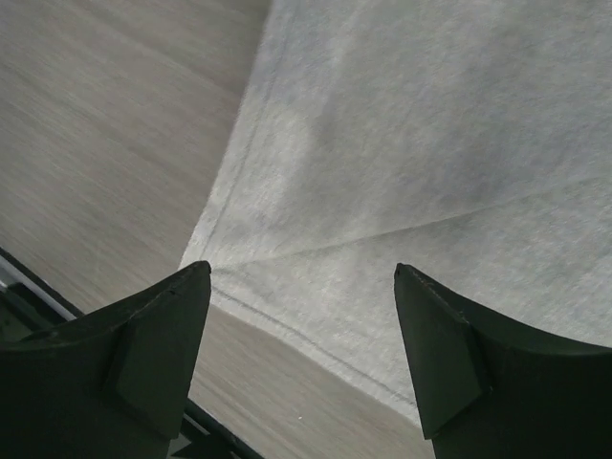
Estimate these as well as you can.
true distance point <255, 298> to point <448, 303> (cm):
15.2
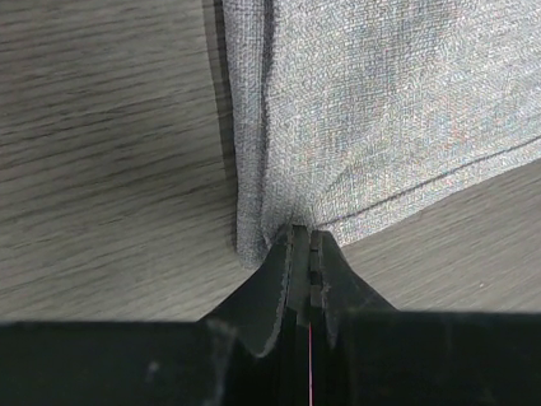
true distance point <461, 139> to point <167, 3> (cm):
10.8
